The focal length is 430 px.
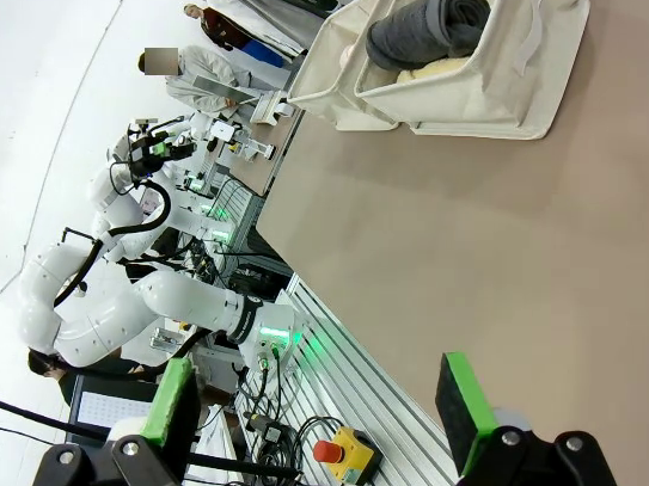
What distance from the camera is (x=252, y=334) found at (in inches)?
42.10

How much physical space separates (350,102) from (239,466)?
67.9 cm

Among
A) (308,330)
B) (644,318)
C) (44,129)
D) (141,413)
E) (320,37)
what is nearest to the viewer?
(644,318)

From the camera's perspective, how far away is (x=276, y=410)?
3.403 feet

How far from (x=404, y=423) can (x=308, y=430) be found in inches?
11.58

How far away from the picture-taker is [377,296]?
23.58 inches

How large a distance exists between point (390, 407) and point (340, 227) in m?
0.330

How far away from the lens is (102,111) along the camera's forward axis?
14.709 ft

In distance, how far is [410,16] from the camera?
48.5cm

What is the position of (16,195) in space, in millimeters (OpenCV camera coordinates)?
(-3637, -597, 4188)

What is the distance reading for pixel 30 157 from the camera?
419.9 centimetres

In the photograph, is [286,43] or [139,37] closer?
[286,43]

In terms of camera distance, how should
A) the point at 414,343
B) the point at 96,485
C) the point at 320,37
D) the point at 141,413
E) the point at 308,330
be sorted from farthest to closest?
the point at 141,413, the point at 308,330, the point at 320,37, the point at 414,343, the point at 96,485

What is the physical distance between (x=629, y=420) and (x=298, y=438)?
2.510 ft

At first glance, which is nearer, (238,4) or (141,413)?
(141,413)

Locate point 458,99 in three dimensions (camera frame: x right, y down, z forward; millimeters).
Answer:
(143, -154, 432)

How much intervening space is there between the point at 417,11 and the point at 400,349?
41.6 centimetres

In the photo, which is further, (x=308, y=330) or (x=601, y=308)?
(x=308, y=330)

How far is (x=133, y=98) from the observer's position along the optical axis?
4.615 meters

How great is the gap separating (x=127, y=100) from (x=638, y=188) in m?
5.280

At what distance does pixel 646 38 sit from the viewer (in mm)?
319

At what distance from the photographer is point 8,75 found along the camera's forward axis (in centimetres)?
390.2

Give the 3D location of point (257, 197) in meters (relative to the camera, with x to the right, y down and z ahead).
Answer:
(-0.348, -0.238, 2.233)
